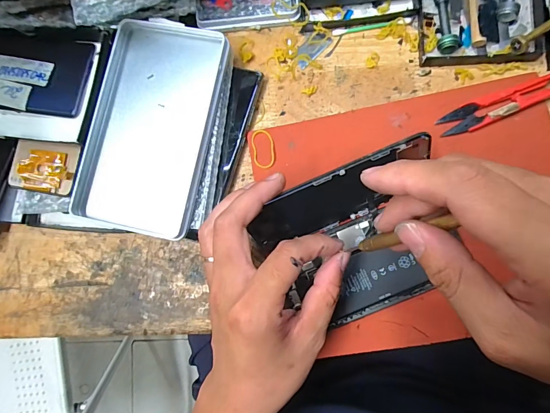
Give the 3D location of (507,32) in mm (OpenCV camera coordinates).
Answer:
(203, -151, 293)

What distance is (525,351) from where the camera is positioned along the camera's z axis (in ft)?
0.450

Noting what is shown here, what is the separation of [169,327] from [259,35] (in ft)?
0.938

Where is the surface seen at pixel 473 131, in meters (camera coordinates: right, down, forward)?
(0.169, -0.064, 0.288)

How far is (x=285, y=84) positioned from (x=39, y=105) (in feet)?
0.742

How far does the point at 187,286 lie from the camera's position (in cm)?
32.3

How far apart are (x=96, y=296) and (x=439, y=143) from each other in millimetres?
341

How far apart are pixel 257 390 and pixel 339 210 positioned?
0.151 metres

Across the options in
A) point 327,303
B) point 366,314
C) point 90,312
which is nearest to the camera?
point 327,303

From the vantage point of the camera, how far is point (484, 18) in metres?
0.289

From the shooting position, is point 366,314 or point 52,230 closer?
point 366,314

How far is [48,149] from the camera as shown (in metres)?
0.328

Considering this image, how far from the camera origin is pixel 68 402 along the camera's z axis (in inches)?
24.82

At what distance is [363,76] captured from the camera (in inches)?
12.41

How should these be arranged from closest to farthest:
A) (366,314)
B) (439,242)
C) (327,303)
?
(439,242) → (327,303) → (366,314)

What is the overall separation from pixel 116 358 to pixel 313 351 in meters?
0.650

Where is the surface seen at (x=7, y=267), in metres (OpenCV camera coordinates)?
(-0.261, 0.059, 0.352)

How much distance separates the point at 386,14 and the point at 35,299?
0.426m

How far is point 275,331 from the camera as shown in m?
0.211

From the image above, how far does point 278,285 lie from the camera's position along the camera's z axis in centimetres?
21.1

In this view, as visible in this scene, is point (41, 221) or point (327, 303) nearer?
point (327, 303)

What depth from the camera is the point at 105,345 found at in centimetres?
106.3
